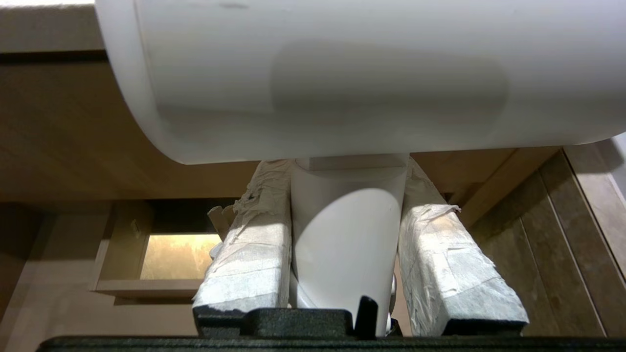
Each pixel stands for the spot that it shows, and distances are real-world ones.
Let me check the distance from pixel (x=104, y=278) to pixel (x=577, y=298). approximately 63.2 cm
How far from the camera would you say pixel (x=538, y=248) is? approximately 40.8 cm
Is pixel (x=104, y=278) less than 30 cm out from the lens? no
distance camera pixel (x=160, y=286) approximately 47.3 cm
I'd like to know the distance between pixel (x=550, y=320) and pixel (x=145, y=310). approximately 62.1 cm
Give me the direct distance from pixel (x=571, y=312) to pixel (x=160, y=286). approximately 53.5 cm
how far away is pixel (x=550, y=320) from the camera in this shot approximately 38.6 cm
Work out how far pixel (x=145, y=310) is from the camera's viewpoint. approximately 55.8 cm
